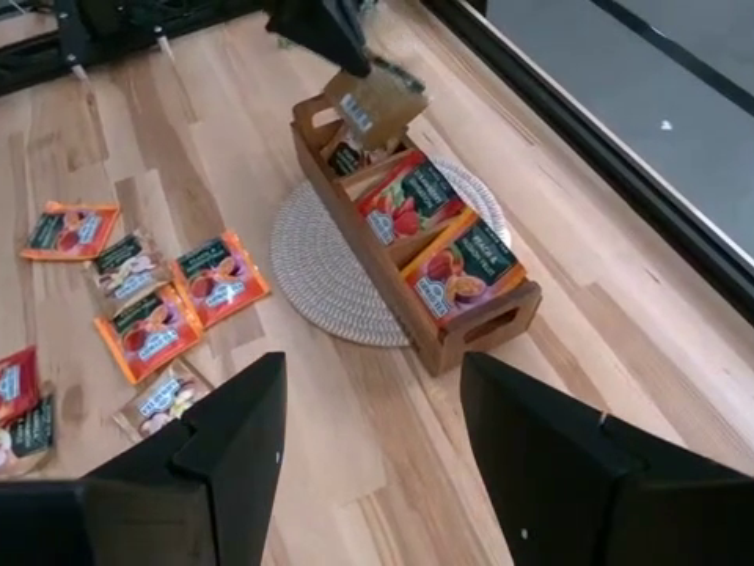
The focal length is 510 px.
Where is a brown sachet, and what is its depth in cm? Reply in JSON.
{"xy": [176, 387], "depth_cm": 37.5}
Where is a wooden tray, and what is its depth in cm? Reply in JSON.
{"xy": [494, 321], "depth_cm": 32.8}
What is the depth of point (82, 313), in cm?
42.5
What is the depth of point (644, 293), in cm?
37.8
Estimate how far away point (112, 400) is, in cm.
37.9
